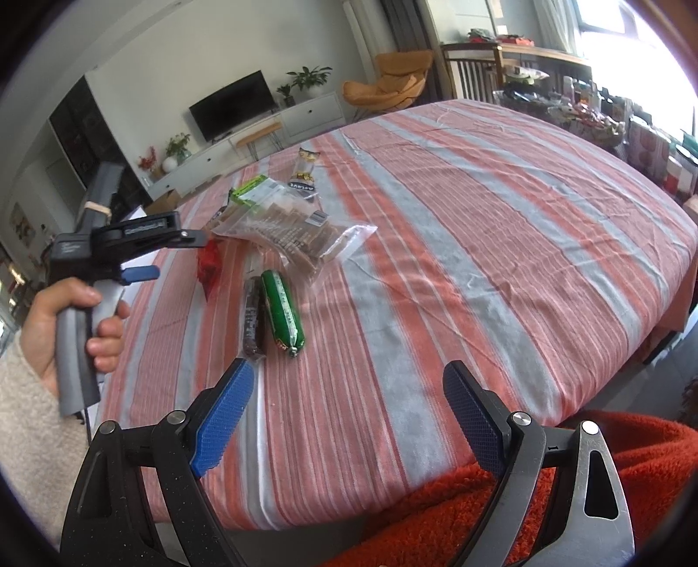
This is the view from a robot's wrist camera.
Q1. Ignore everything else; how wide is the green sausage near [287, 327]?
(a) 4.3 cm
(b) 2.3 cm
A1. (b) 2.3 cm

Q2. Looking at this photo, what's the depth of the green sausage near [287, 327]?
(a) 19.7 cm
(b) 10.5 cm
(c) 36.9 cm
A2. (a) 19.7 cm

